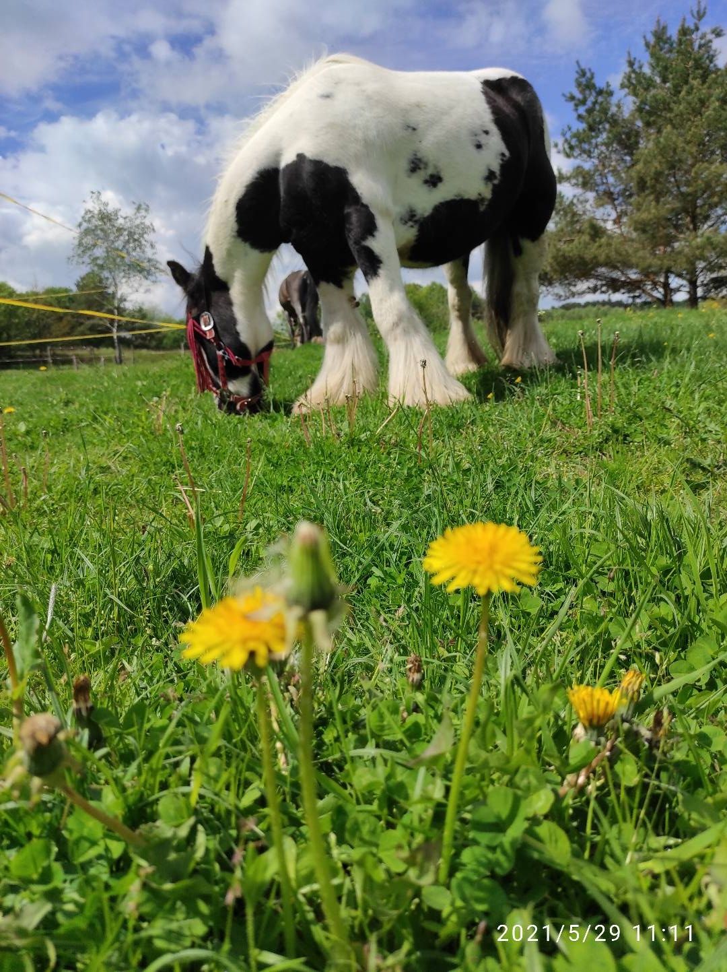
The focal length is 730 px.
The photo places the black and white horse at (385, 221) at a depth of 333 cm.
